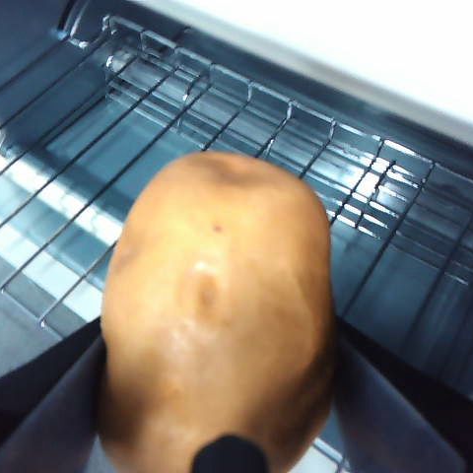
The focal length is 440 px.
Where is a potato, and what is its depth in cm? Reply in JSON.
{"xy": [219, 319], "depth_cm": 8.5}
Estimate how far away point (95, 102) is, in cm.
29.3
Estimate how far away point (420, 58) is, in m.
0.138
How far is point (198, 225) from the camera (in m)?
0.090
